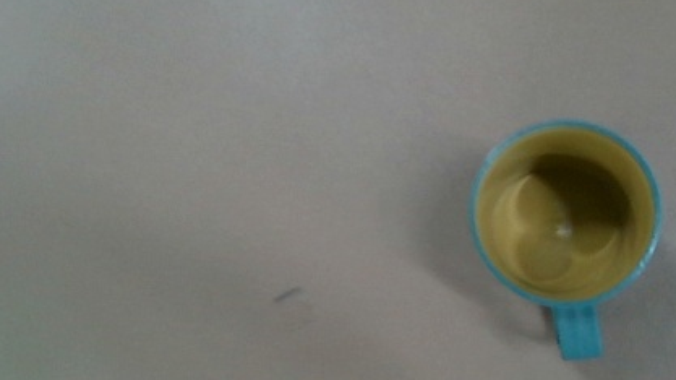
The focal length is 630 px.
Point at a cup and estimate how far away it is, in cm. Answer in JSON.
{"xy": [564, 200], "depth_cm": 36.9}
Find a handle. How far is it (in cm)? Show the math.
Location: (576, 322)
Edge pixels: (573, 306), (581, 357)
Apparent span = √((581 − 573)² + (357 − 306)²) = 52 px
Real span ≈ 2.4 cm
Distance from the camera = focal length × real span ÷ apparent span = 630 × 2.4 ÷ 52 = 29.1 cm
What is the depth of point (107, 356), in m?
0.43
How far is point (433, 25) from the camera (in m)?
0.41
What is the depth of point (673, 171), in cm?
36.0
